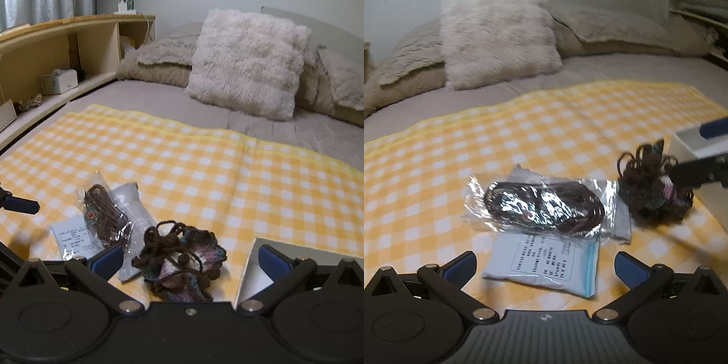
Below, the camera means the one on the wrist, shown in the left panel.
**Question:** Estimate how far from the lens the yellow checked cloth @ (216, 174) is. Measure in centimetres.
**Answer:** Approximately 36.4 cm.

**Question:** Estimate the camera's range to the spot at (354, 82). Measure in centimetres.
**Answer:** Its depth is about 51.8 cm.

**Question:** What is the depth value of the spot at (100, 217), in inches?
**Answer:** I'd estimate 10.3 in.

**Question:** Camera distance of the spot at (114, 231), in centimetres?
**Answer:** Its depth is about 24.3 cm.

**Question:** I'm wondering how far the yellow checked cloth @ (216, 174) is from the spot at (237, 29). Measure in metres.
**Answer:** Close to 0.493 m.

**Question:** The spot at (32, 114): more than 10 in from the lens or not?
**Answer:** Yes.

